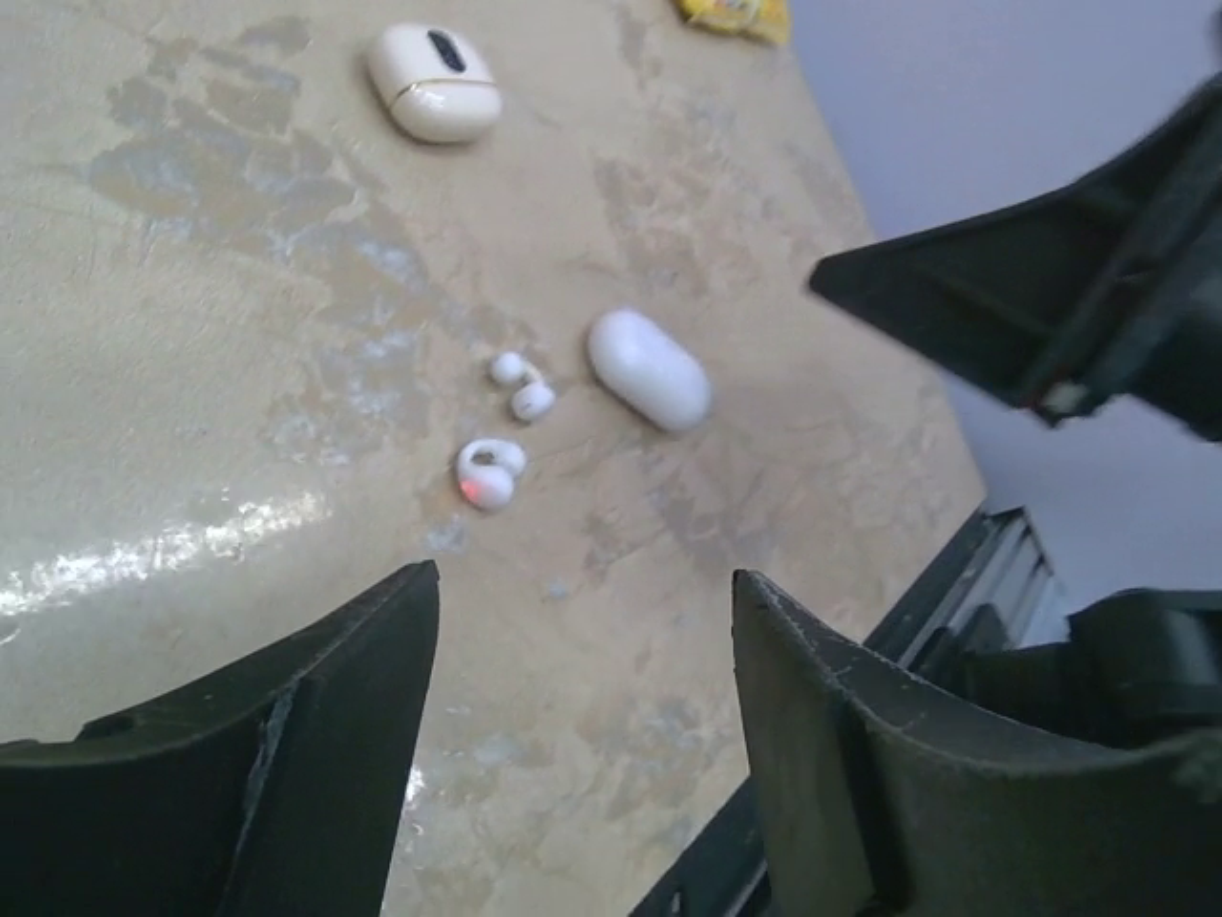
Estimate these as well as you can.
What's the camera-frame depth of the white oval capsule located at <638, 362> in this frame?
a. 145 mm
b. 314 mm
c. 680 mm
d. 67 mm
b

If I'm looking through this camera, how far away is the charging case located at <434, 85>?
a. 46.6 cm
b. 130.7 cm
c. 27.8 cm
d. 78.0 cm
c

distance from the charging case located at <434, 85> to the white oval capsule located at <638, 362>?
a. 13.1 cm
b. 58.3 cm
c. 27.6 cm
a

